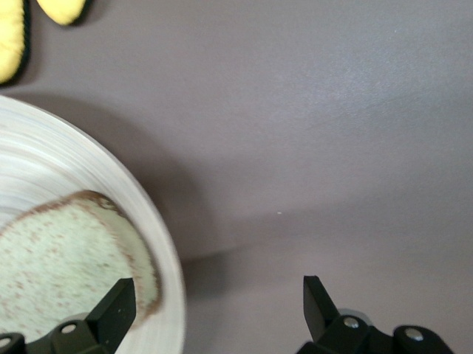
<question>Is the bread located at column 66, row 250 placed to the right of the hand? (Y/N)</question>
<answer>N</answer>
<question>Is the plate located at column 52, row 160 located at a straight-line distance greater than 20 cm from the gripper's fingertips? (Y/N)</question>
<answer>N</answer>
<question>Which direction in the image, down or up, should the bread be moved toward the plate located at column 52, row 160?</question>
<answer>up</answer>
